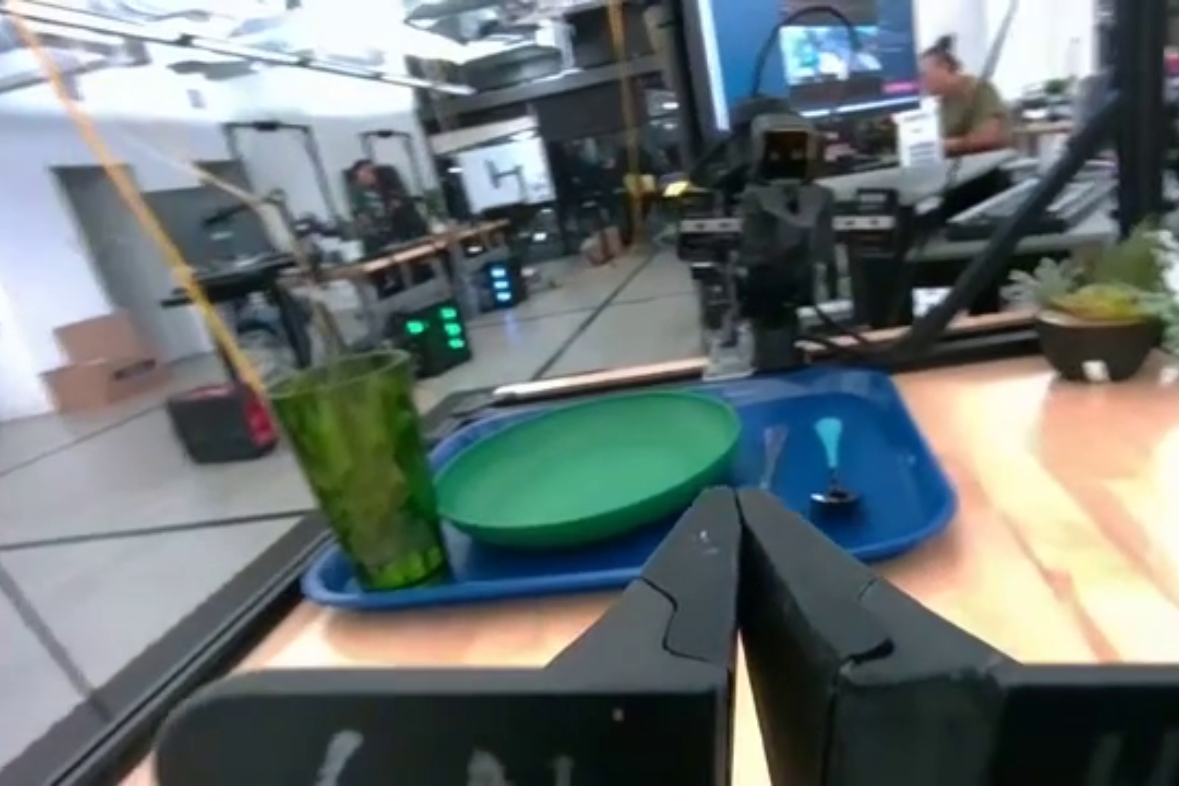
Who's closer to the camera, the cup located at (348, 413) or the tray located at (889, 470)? the cup
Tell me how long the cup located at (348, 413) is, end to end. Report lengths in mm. 156 mm
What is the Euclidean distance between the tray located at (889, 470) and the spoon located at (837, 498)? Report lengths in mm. 69 mm
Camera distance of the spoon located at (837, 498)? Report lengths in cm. 48.5 cm
